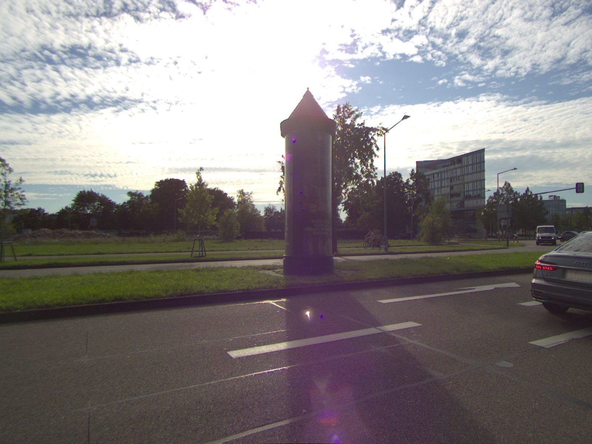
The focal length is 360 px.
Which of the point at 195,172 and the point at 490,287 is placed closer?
the point at 490,287

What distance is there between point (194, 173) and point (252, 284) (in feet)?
52.2

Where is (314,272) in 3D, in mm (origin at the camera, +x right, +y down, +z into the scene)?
(535, 1356, 10259)

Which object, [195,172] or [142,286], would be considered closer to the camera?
[142,286]

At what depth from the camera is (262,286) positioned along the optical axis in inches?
307

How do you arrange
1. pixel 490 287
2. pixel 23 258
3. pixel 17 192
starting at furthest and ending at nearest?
pixel 23 258
pixel 17 192
pixel 490 287

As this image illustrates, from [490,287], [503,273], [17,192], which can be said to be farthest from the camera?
[17,192]

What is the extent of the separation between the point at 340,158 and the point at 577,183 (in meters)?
27.1

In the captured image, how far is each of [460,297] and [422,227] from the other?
38.1 metres

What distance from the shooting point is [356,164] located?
88.0 ft

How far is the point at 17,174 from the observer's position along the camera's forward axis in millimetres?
18011

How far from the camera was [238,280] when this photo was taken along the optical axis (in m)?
8.40

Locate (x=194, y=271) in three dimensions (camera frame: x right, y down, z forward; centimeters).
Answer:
(-270, 126, 976)

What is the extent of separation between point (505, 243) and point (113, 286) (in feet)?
142

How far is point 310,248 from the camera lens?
10.3m

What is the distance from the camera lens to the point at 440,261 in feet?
42.1

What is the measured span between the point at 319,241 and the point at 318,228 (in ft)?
1.22

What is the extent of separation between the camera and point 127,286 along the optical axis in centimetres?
716

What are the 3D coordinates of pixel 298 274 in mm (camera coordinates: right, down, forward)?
(76, 1343, 9694)

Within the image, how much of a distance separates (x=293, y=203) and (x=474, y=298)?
5166mm

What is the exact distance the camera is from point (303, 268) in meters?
10.2

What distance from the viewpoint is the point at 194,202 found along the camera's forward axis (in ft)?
71.9

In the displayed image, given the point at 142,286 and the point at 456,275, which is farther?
the point at 456,275
